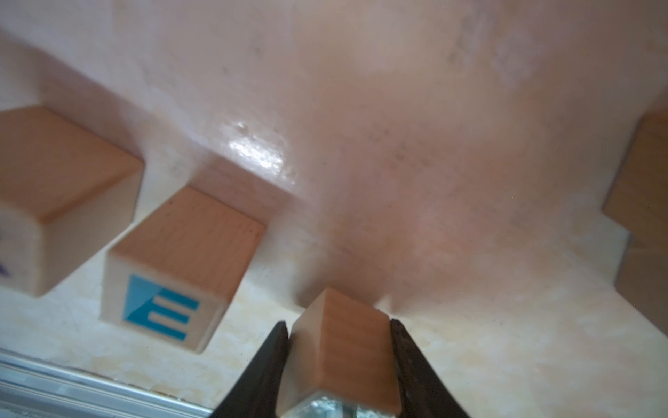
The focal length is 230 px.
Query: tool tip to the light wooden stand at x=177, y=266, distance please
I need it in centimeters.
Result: 6.5
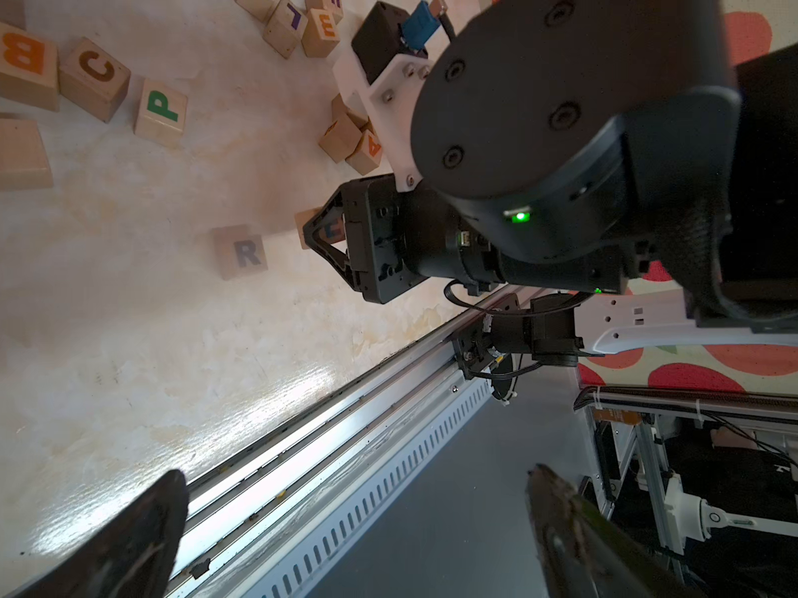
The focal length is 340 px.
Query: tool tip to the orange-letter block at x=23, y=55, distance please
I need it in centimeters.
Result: 28.9
